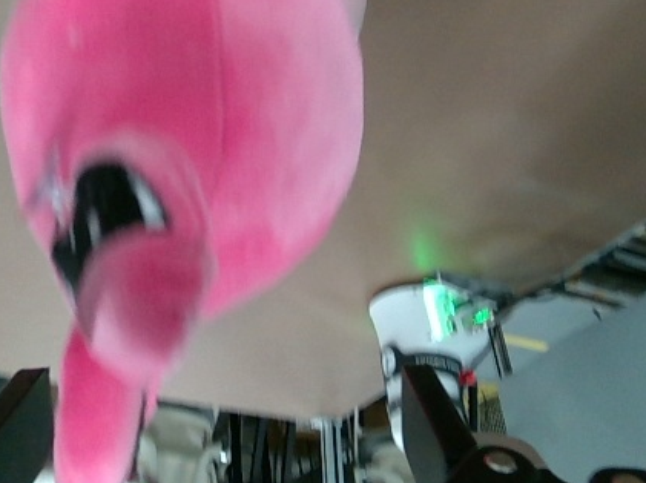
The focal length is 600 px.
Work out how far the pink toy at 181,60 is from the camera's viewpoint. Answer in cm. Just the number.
22.1

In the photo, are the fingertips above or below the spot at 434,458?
above

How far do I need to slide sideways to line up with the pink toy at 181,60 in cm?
left by 2.0

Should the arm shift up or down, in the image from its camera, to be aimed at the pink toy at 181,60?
up

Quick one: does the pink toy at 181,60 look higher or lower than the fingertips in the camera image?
higher

